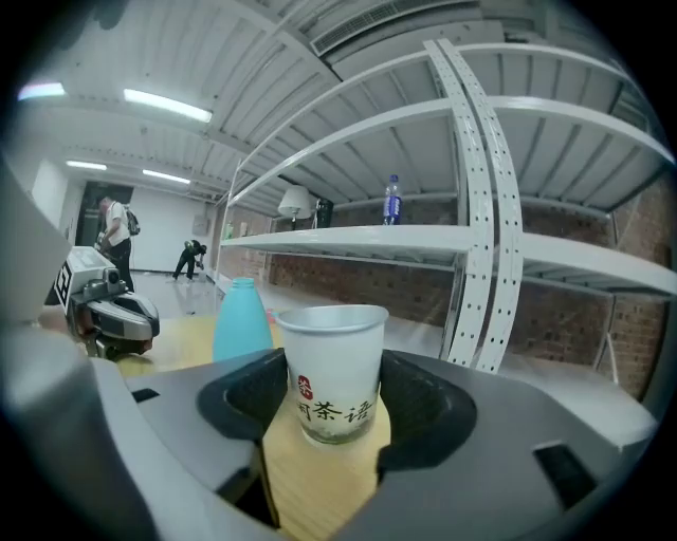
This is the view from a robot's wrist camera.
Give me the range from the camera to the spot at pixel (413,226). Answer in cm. 34.0 cm
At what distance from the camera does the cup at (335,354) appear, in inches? 2.7 in
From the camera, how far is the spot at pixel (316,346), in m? 0.069 m
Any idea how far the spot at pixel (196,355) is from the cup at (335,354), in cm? 28.3 cm
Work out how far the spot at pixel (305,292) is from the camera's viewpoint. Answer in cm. 148.5 cm
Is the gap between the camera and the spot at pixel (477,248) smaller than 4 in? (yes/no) no
